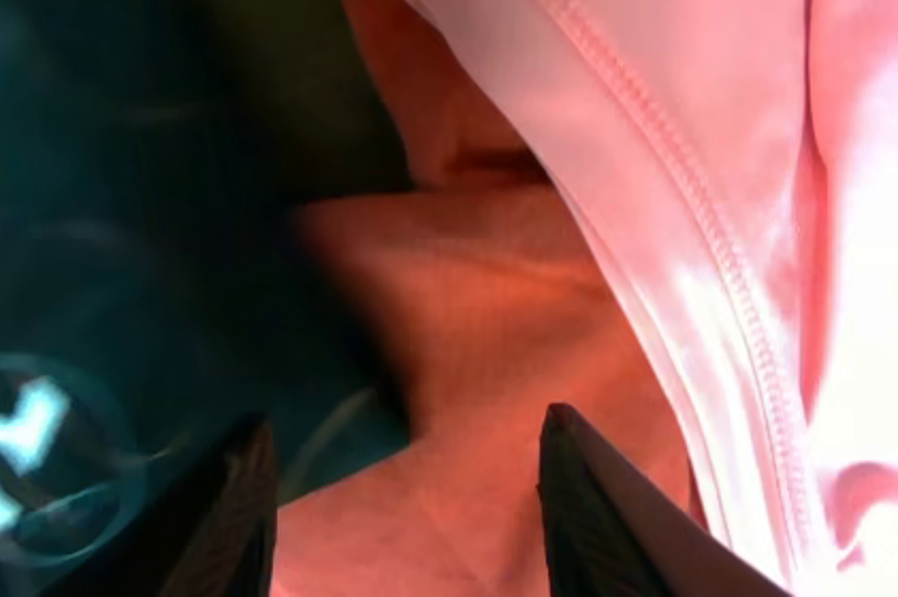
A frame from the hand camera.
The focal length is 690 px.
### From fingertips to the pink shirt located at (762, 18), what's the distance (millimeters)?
94

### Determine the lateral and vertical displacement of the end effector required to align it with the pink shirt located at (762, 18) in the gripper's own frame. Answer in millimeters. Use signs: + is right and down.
61, -52

